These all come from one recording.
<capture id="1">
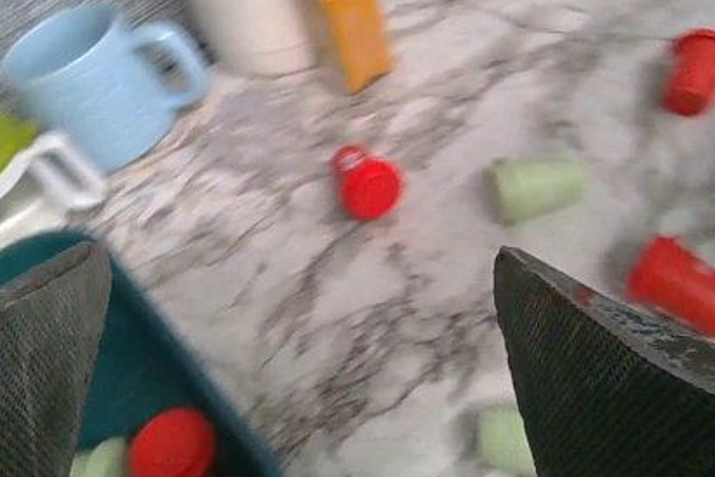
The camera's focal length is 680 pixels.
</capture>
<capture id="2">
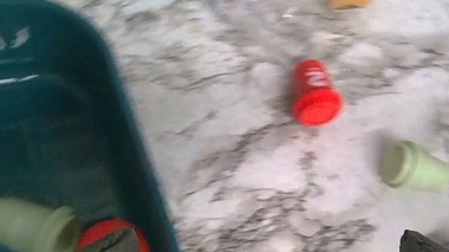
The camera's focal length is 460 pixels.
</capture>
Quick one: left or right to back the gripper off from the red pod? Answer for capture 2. left
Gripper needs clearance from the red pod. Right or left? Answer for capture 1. left
